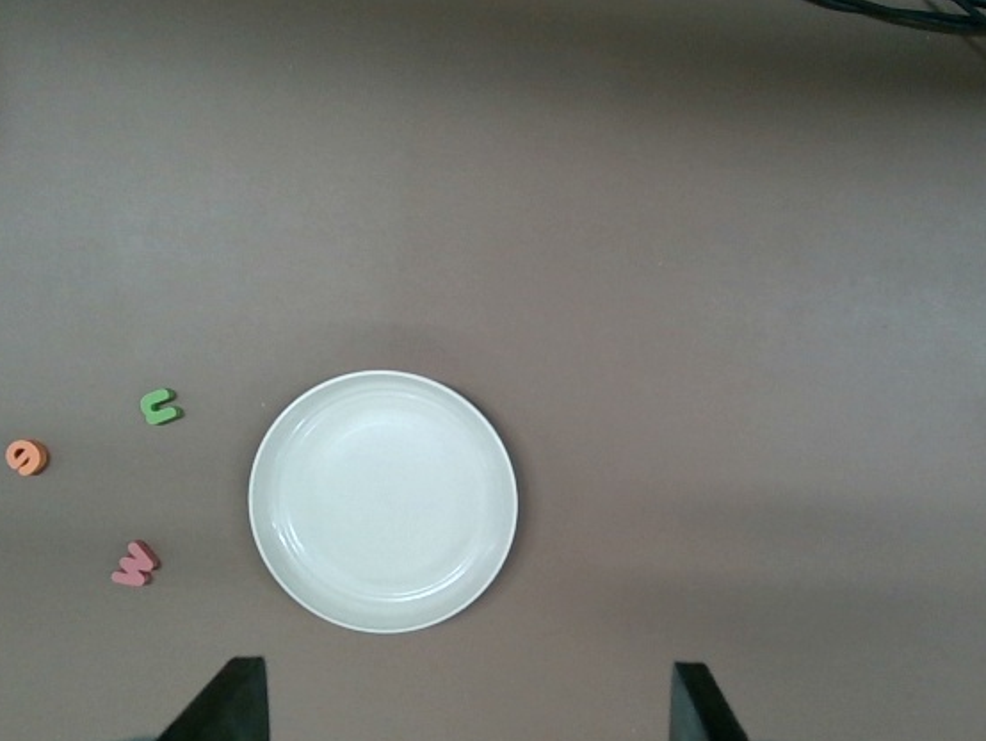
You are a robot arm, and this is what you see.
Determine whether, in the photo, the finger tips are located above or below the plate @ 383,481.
Below.
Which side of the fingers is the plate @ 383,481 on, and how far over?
Left 91 millimetres.
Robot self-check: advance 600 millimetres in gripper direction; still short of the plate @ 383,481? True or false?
False.
